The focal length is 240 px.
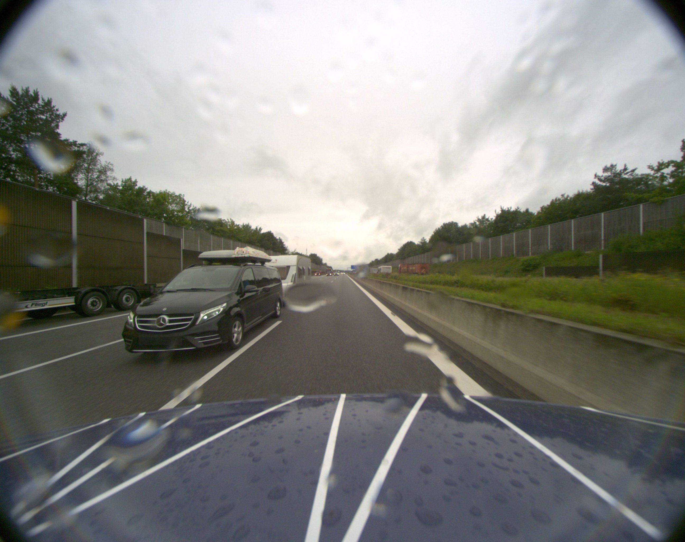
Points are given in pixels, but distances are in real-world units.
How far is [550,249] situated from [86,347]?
1953 inches

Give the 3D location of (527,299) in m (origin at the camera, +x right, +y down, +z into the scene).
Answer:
(4.22, 0.59, 5.51)

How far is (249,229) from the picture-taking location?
229 ft

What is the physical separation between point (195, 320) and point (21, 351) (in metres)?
5.60

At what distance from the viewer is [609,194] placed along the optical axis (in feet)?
106

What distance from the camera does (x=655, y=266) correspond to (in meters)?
17.7

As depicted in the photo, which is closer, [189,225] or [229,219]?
[189,225]

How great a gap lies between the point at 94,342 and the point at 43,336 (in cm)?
277

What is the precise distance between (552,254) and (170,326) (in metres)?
48.3

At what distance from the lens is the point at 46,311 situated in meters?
8.65

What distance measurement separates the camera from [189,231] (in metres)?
40.1

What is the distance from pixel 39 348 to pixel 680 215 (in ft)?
140

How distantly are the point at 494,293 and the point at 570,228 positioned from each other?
4232 cm

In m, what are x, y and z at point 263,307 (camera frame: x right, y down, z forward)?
(-2.22, 0.94, 6.62)

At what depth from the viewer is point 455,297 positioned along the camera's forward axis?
6.35 m

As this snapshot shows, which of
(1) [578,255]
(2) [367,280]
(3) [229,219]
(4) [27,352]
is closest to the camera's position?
(4) [27,352]

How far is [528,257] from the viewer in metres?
37.6

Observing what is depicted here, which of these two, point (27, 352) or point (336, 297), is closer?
point (27, 352)

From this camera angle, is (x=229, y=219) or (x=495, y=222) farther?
(x=229, y=219)

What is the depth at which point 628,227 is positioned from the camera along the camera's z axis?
28.5 metres

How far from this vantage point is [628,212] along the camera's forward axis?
1120 inches

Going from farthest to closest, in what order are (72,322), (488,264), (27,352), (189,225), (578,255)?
(488,264), (189,225), (578,255), (72,322), (27,352)

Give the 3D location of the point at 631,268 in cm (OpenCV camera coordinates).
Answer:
(2297, -39, 1921)
